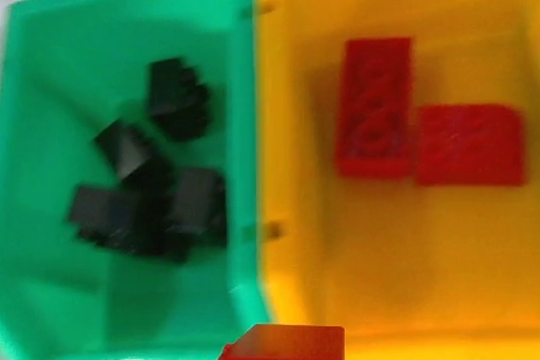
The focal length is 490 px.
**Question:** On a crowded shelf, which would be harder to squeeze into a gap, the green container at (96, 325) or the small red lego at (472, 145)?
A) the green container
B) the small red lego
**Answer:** A)

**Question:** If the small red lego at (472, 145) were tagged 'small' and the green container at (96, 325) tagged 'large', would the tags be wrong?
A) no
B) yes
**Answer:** A)

